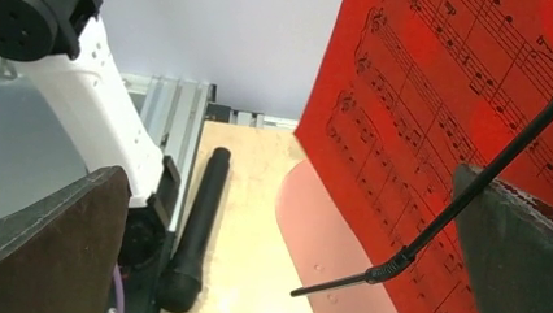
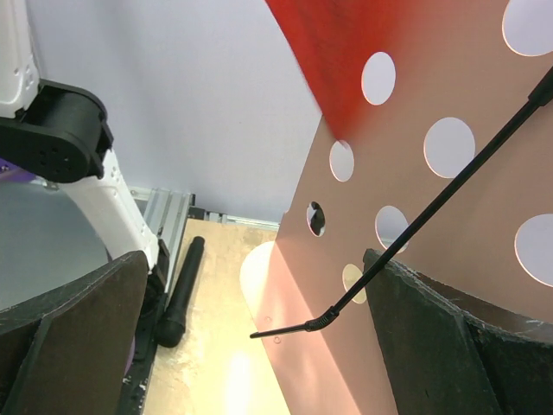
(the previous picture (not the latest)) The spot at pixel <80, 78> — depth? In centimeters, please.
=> 44.1
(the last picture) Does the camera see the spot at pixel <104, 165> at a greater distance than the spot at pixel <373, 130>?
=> Yes.
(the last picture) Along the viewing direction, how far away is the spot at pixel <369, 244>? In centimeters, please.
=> 16.6
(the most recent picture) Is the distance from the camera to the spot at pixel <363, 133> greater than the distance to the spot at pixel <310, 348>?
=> No.
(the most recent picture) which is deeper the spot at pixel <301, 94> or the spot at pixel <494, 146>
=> spot at pixel <301, 94>
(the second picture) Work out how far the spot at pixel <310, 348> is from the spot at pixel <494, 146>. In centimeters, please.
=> 14.2
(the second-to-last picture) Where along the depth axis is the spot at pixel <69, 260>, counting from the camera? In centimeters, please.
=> 11.2
